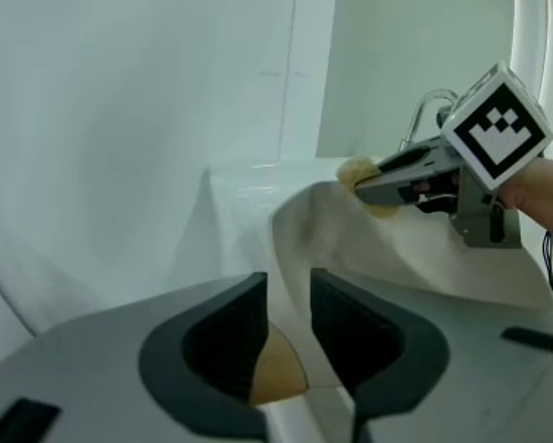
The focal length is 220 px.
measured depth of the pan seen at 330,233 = 32.6cm.
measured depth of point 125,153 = 39.5cm.
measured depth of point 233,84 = 37.6cm.
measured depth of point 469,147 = 12.3cm.
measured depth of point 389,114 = 67.2cm.
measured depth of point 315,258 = 30.0cm.
